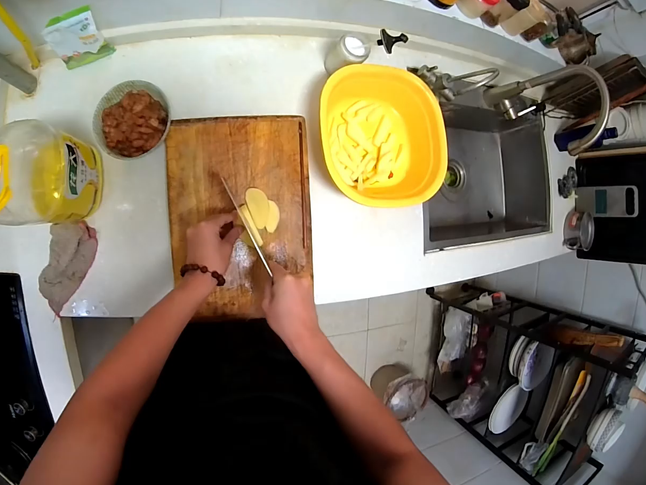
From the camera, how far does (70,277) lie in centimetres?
51.3

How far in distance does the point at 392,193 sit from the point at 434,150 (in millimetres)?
131

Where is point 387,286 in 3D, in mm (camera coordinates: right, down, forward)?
(148, 101, 733)

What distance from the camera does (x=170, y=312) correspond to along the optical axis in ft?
1.34

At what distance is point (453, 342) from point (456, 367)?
467 millimetres

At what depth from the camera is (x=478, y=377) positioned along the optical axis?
4.519ft

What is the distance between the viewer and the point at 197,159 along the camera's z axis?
56.4 cm

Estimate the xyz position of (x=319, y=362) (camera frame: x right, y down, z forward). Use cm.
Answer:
(0.0, 16.5, 43.3)

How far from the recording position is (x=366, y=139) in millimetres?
667

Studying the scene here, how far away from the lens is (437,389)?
162.7 cm

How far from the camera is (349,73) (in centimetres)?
61.9

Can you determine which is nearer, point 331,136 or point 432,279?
point 331,136

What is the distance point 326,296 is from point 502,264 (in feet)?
1.86

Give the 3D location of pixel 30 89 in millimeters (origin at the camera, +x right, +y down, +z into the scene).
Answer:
(-605, -322, 427)

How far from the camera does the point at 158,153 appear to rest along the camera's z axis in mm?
550

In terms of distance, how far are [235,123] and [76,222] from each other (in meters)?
0.36

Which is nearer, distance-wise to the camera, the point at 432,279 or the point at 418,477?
the point at 418,477

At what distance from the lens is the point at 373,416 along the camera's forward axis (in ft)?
1.27

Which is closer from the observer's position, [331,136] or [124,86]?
[124,86]

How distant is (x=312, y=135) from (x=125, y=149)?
14.72 inches

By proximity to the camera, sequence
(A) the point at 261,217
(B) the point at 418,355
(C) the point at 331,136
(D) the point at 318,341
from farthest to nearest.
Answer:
(B) the point at 418,355 > (C) the point at 331,136 > (A) the point at 261,217 > (D) the point at 318,341

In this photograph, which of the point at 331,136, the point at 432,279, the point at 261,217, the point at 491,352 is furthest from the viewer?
the point at 491,352

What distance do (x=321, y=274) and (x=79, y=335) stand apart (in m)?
0.69
